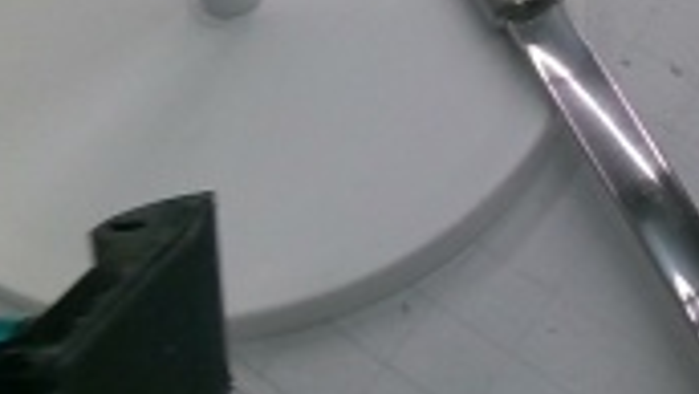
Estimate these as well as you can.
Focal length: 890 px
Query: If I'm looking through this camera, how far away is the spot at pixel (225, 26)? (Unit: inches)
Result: 10.3 inches
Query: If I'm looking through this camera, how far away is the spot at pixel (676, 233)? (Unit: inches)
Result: 8.2 inches
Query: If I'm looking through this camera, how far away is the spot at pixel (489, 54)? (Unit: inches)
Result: 9.6 inches
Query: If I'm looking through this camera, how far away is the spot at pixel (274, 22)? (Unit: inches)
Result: 10.2 inches
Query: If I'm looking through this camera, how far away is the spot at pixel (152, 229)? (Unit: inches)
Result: 3.7 inches
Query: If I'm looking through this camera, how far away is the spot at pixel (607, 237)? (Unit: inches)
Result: 8.7 inches
